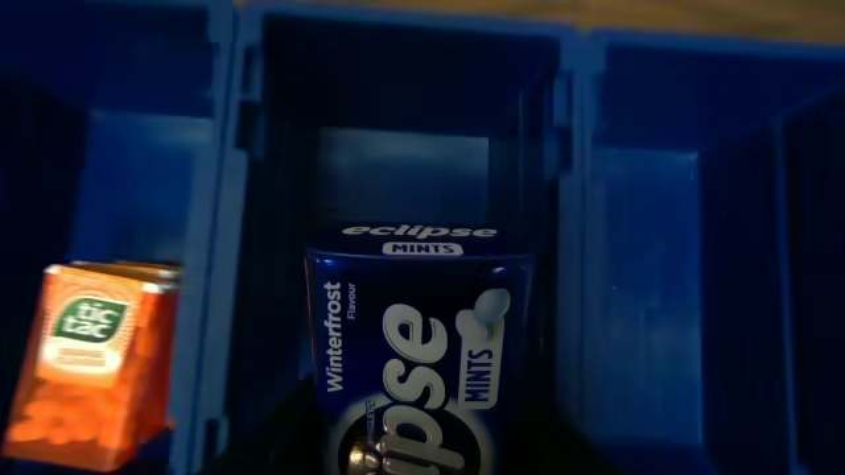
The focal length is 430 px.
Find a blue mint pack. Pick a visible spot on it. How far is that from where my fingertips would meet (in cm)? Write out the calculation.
Where the fingertips would meet: at (421, 374), depth ≈ 9.9 cm
Blue mint pack: at (417, 288), depth ≈ 6.7 cm
Ahead = object depth − fingertip depth = 6.7 − 9.9 = -3.2 cm
Right of the fingertips ≈ -0.1 cm
Down from the fingertips ≈ -2.3 cm
Straight-line distance = √(ahead² + right² + down²) = √((-3.2)² + (-0.1)² + (-2.3)²) = 3.9 cm
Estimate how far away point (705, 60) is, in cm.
13.2
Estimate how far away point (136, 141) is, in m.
0.189
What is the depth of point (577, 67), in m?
0.125
